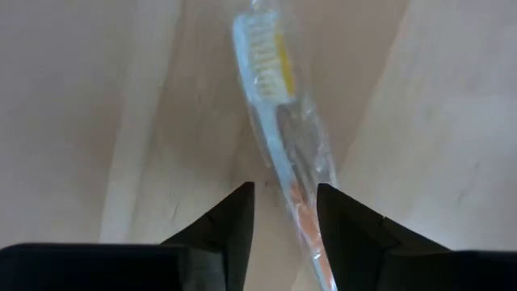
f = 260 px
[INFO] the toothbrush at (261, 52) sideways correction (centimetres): left by 1.0
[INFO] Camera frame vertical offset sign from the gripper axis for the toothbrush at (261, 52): up
